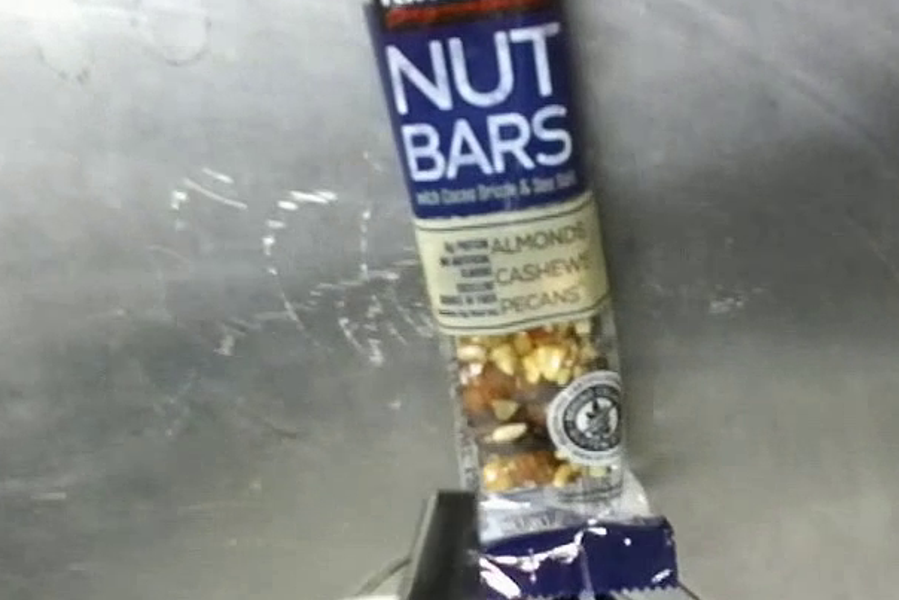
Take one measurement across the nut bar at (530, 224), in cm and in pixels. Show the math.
True size ≈ 3.6 cm
Edges: (418, 251), (598, 209)
Size in the image = √((598 − 418)² + (251 − 209)²) = 185 px
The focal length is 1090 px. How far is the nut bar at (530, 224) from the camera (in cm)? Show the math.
Distance from the camera = focal length × true size ÷ size in the image = 1090 × 3.6 ÷ 185 = 21.2 cm
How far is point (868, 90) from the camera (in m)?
0.207
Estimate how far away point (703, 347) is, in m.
0.233
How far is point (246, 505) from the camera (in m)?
0.261
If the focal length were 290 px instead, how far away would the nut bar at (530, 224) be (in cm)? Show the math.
Distance from the camera = focal length × true size ÷ size in the image = 290 × 3.6 ÷ 185 = 5.6 cm
